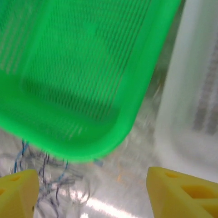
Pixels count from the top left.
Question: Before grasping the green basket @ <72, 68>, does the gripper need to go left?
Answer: Yes.

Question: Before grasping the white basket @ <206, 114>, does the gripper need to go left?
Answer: No.

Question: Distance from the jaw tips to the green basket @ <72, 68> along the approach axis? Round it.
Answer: Roughly 23cm.

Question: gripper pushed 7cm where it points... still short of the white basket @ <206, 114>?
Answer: Yes.

